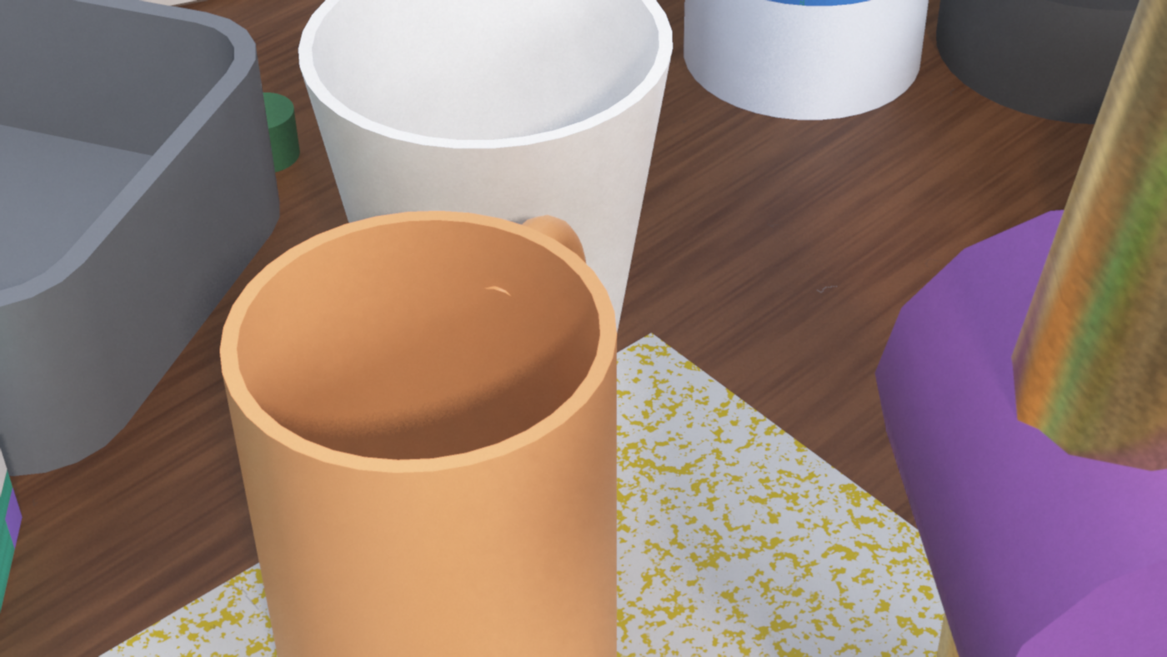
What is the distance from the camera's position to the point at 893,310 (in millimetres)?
487

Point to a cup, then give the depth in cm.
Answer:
[494,97], 47.5 cm

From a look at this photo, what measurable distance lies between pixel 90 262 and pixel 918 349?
22.6cm

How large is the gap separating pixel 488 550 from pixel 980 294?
10.3 centimetres

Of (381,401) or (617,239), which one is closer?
(381,401)

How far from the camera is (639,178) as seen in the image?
0.429 m

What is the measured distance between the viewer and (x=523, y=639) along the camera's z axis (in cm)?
34.0

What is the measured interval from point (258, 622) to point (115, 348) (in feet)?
0.270

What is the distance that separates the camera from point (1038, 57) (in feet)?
1.780

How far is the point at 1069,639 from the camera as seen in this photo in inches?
9.05

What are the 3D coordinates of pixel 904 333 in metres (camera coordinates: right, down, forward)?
(0.049, 0.001, 0.277)

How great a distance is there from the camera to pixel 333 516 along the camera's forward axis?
0.315 metres

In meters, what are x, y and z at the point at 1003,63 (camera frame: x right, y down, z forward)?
(0.128, -0.081, 0.551)

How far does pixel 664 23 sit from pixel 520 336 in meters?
0.099

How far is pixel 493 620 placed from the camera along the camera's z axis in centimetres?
33.3

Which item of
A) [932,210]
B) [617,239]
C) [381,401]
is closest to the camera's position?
[381,401]

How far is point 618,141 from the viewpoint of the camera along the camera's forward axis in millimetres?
407

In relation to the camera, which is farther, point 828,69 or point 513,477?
point 828,69
